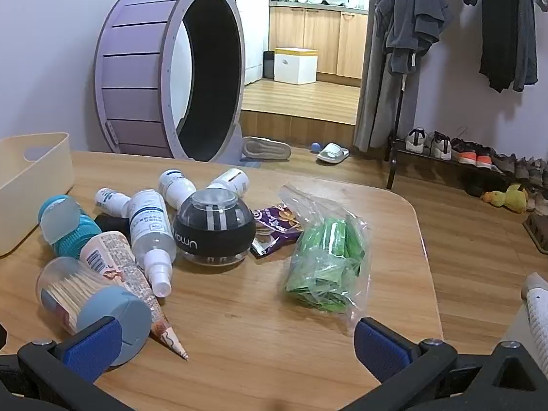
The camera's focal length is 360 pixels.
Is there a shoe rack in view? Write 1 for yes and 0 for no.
1
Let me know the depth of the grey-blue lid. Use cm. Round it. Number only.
20
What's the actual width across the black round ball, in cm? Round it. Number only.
7
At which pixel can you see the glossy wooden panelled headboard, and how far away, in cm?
not found
